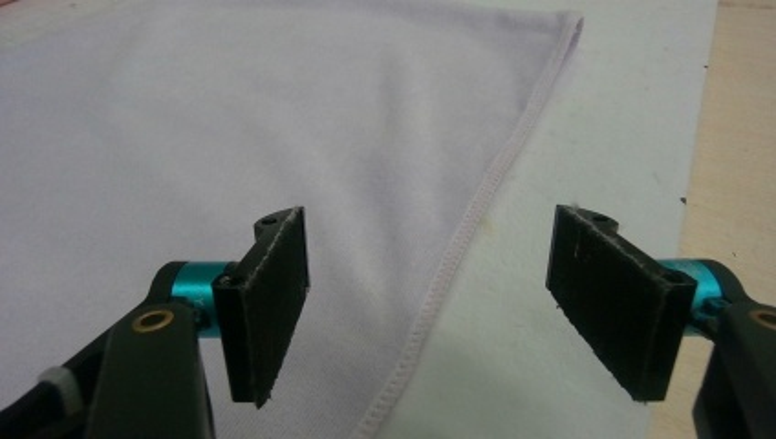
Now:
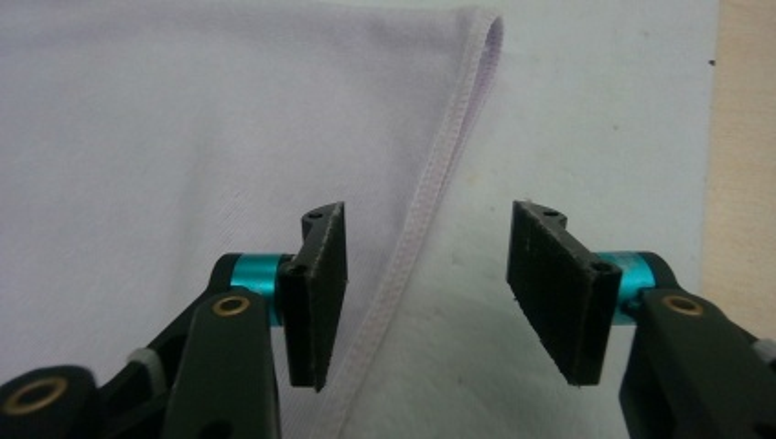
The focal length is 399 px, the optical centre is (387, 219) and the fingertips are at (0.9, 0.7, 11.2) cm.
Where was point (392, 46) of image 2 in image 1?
[513, 29]
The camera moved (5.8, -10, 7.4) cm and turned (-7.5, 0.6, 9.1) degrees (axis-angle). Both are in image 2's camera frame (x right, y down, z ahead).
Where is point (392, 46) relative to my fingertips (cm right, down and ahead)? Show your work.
Same point in image 1: (513, 29)
Lens distortion: small
Without the rotation = (513, 29) rotated by (7.5, -0.6, -9.1) degrees = (480, -58)
Disparity in y = -58 - 46 = -104 px
Pixels from centre = -58 - 219 = -277 px
Depth = (focal length * move down - pixels from centre * move ahead) / disparity = (399 * (-10) - (-277) * 7.4) / (-104) = (-3990 - (-2049.8)) / (-104) = -1940.2 / (-104) = 18.7 cm
Right of the camera = (x - centre x) * depth / focal length = (392 - 387) * 18.7 / 399 = 0.2 cm
Down from the camera = (y - centre y) * depth / focal length = (46 - 219) * 18.7 / 399 = -8.1 cm
Offset = (right, down, depth) - fingertips = (0.2, -8.1, 18.7) - (0.9, 0.7, 11.2) = (-0.7, -8.8, 7.5) cm
Between the fingers? no
